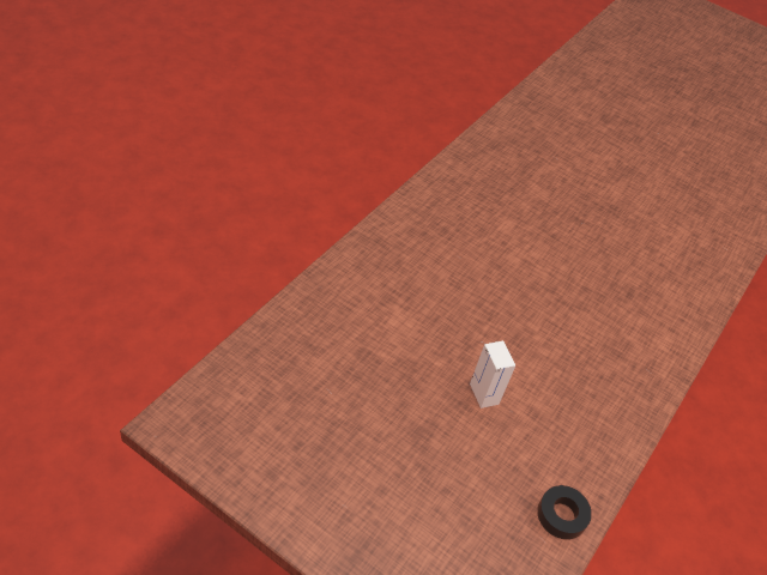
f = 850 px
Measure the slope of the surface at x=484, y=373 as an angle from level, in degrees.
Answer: 90 degrees
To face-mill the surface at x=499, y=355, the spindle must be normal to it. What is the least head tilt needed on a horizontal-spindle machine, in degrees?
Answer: 89 degrees
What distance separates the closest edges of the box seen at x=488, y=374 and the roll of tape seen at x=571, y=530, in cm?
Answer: 14.2 centimetres
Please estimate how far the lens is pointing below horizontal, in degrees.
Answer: 48 degrees
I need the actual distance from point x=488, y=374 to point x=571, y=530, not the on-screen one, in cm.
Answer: 22.1 centimetres
